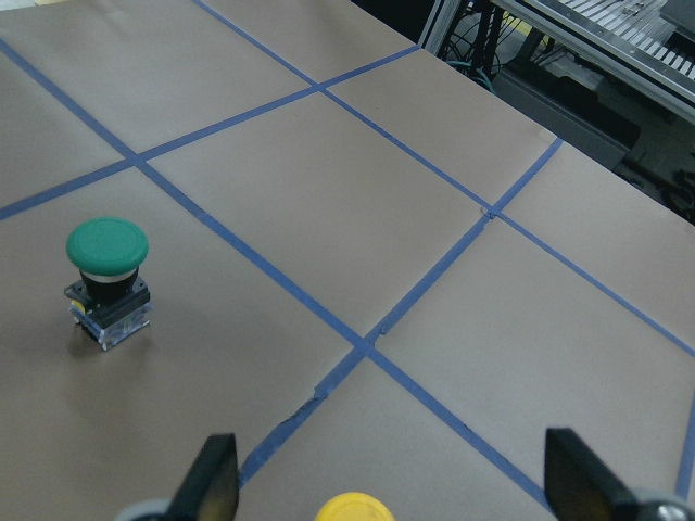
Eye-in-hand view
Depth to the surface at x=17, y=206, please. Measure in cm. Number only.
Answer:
33.9
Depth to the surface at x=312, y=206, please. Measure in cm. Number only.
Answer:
42.9
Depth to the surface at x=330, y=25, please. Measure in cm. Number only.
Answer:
66.0
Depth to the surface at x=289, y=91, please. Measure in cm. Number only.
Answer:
53.1
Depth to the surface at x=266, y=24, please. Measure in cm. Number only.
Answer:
61.0
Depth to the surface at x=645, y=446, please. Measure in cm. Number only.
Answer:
37.2
